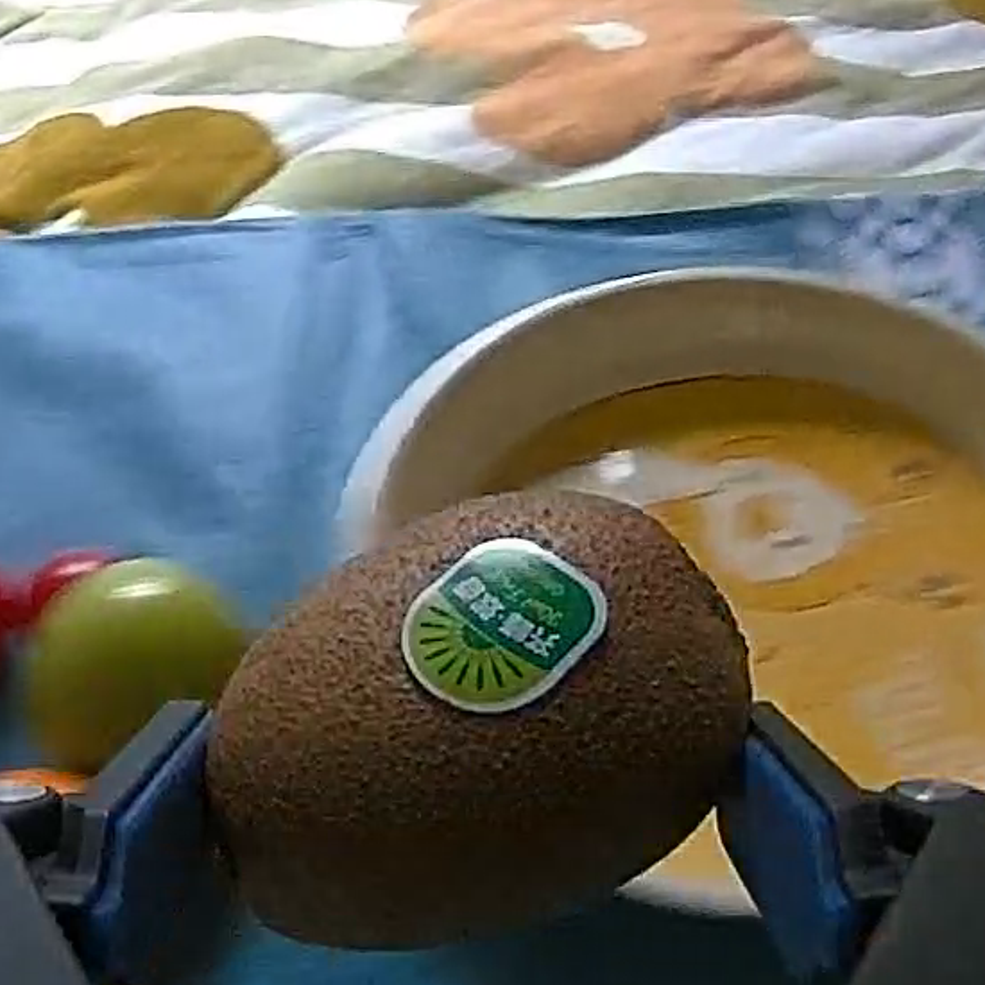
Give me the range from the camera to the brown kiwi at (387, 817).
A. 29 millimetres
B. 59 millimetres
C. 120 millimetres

C. 120 millimetres

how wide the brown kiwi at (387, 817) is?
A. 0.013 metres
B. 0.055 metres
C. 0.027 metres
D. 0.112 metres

B. 0.055 metres

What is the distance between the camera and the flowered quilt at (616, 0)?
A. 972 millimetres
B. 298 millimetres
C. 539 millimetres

A. 972 millimetres

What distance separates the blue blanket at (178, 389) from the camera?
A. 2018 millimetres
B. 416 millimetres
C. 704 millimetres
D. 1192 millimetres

B. 416 millimetres

